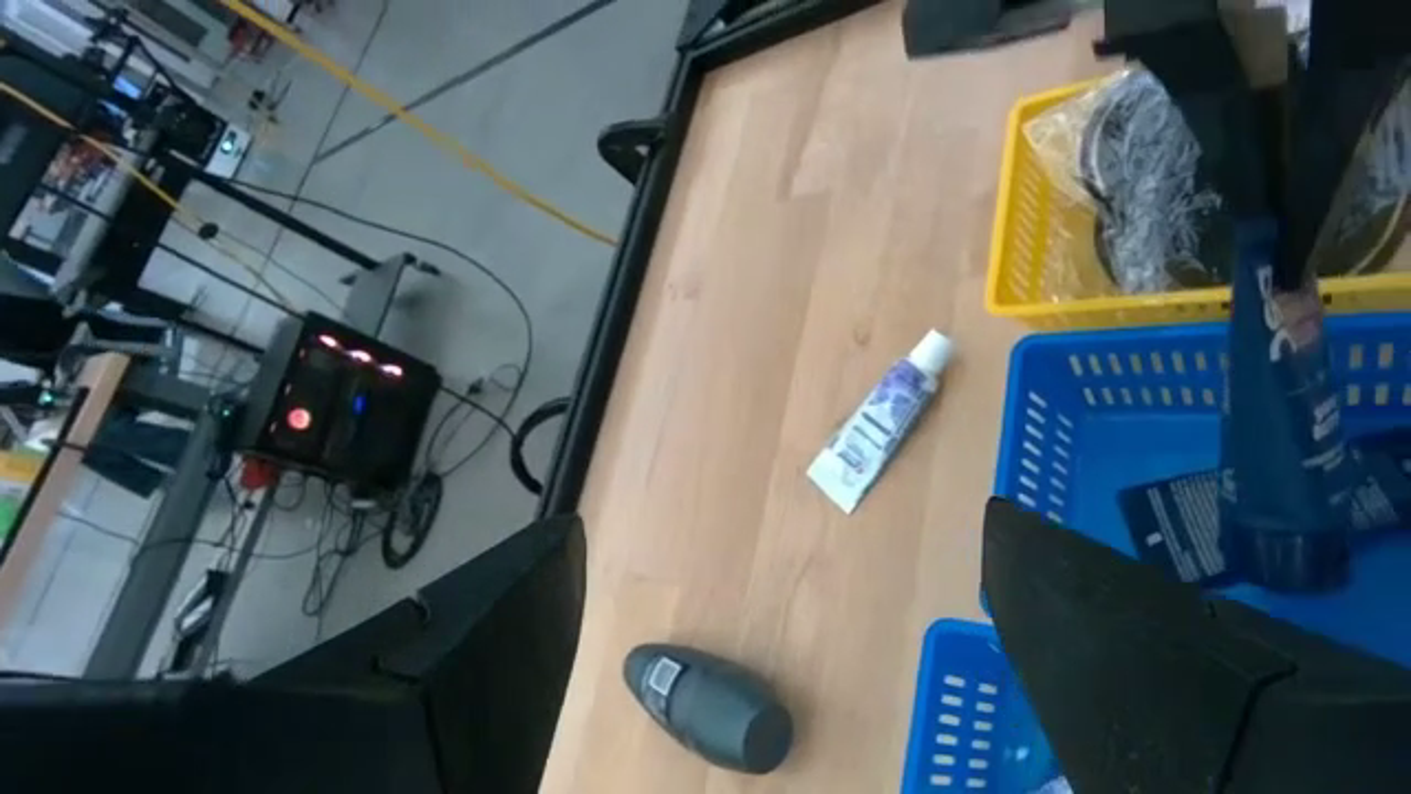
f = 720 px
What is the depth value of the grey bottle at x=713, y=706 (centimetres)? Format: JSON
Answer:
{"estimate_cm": 32.8}
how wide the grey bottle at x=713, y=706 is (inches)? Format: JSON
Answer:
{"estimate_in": 1.7}
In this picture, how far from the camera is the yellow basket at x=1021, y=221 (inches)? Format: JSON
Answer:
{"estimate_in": 12.5}
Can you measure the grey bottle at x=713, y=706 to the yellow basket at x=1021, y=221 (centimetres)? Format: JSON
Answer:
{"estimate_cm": 26.1}
